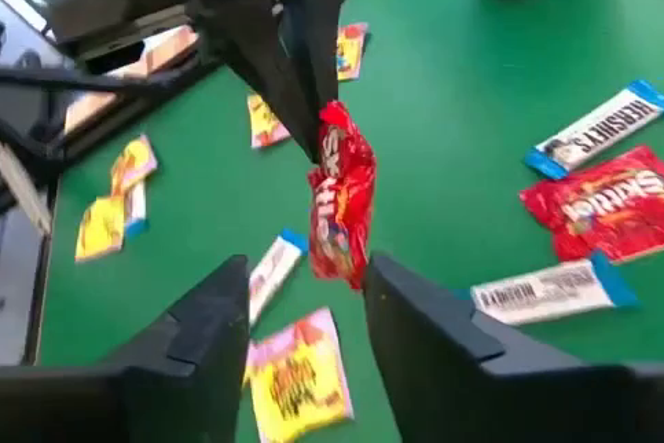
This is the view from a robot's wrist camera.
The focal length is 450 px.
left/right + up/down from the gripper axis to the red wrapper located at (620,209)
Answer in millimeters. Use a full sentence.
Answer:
Aligning the claw with the red wrapper located at (620,209) in the tool frame takes 210 mm right and 50 mm down.
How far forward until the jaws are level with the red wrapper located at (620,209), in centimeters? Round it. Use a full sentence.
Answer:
For the fingertips to be even with the red wrapper located at (620,209), the arm must advance 16 cm.
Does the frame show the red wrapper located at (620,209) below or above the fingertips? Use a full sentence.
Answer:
In the frame, the red wrapper located at (620,209) is above the fingertips.
